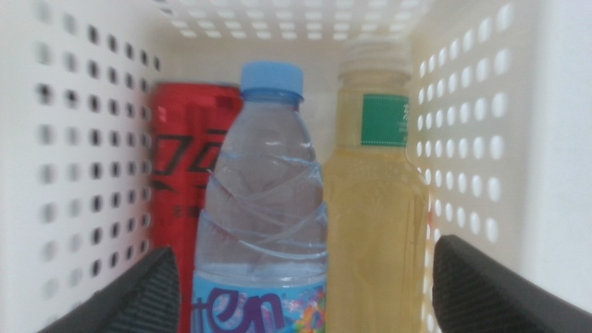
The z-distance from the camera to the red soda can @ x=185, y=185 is 23.8 centimeters.
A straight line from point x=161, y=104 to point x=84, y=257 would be 9.4 centimeters long.
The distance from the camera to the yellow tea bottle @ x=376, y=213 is 21.6 centimeters.
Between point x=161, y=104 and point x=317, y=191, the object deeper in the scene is point x=161, y=104.
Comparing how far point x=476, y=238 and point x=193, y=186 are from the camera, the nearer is point x=476, y=238.
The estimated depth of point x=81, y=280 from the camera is 18.9 centimeters.
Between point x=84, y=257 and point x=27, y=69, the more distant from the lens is point x=84, y=257.
